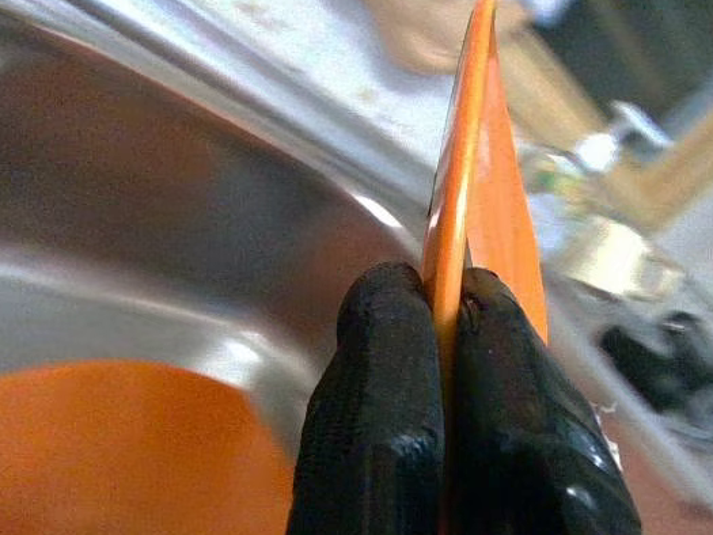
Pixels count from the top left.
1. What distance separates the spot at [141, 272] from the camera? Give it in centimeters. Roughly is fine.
37 cm
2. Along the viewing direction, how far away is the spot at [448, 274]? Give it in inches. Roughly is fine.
3 in
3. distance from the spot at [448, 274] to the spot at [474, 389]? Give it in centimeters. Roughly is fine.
2 cm
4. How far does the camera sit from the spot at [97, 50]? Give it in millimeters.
272 mm
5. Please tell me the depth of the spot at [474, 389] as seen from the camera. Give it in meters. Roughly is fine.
0.07 m
